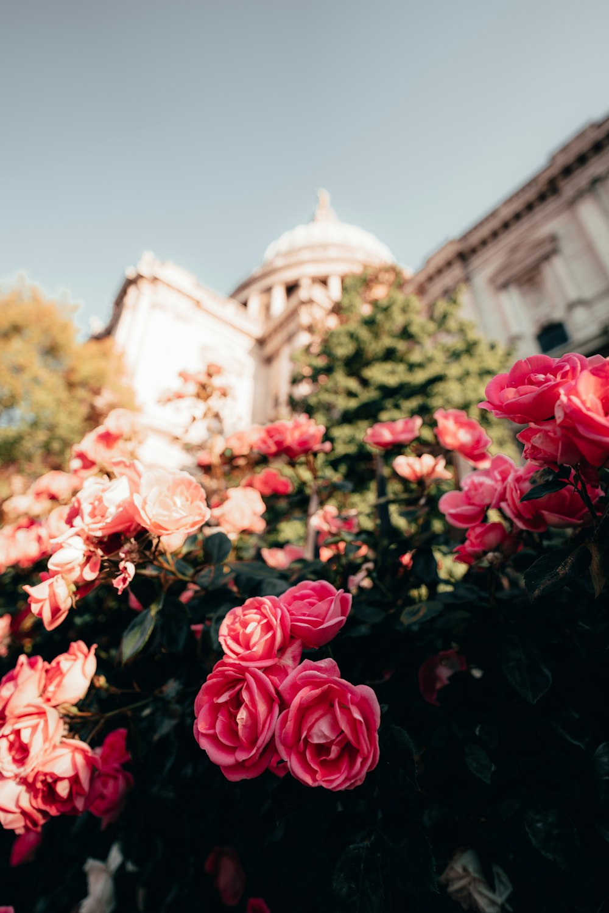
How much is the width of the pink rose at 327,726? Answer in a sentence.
Width-wise, the pink rose at 327,726 comes in at 7.7 cm.
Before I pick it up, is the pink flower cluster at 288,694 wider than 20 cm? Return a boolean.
False
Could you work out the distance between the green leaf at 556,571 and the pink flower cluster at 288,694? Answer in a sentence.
Between the green leaf at 556,571 and the pink flower cluster at 288,694, the distance is 22.3 cm.
